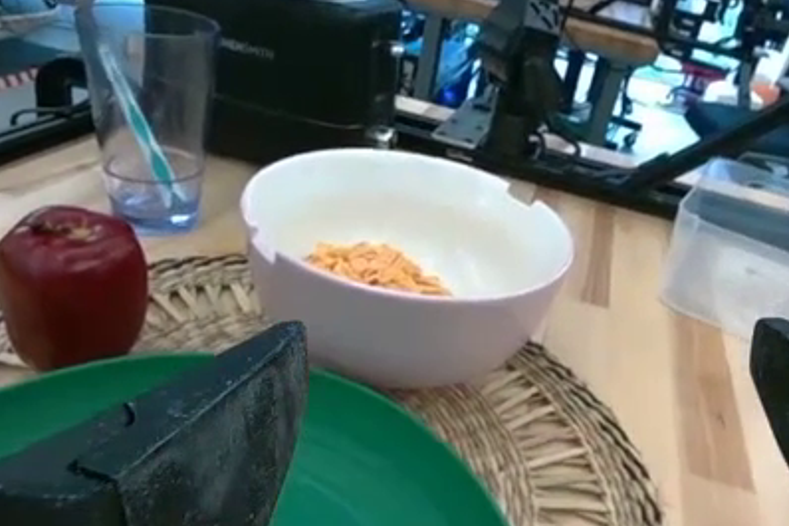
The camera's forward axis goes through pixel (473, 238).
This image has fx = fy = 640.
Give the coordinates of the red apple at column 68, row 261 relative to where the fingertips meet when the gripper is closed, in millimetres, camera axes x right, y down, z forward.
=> -194, -9, 179
